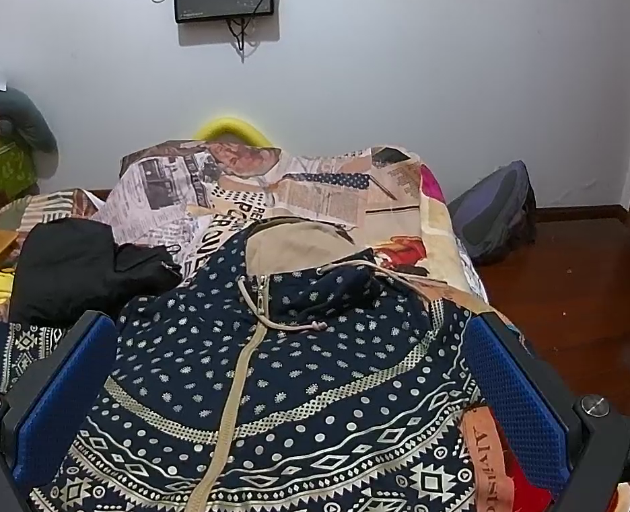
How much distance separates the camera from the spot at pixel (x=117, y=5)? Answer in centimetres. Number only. 135
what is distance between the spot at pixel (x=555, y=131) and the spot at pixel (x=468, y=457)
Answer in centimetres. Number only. 189
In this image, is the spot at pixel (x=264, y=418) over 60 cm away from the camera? No
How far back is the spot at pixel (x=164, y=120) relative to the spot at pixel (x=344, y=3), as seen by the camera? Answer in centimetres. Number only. 23
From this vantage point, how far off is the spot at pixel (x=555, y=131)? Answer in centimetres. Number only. 169
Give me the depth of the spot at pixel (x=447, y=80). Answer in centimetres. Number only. 157
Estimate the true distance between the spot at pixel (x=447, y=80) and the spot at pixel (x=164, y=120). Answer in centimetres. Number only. 122
